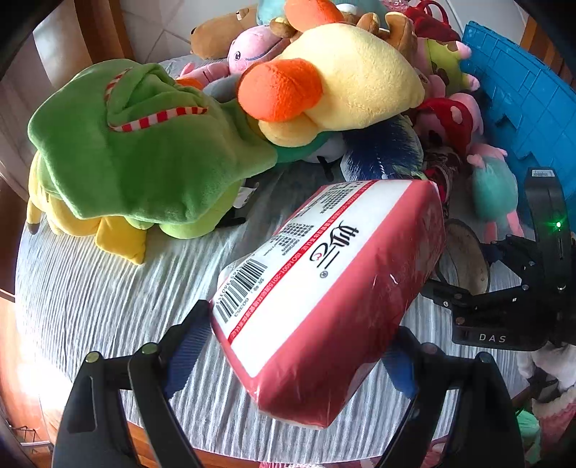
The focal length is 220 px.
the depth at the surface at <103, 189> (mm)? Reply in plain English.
The distance between the lens and the surface at <103, 189> is 98 mm.
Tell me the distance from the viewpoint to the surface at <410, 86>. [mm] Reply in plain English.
The camera is separated from the surface at <410, 86> by 89 mm.
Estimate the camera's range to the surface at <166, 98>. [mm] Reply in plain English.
The photo places the surface at <166, 98> at a depth of 110 mm.
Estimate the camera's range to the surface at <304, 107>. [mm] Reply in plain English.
Relative to the camera, the surface at <304, 107> sits at a depth of 104 mm.
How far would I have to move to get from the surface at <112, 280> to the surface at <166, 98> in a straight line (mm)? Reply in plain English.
The distance from the surface at <112, 280> to the surface at <166, 98> is 211 mm.
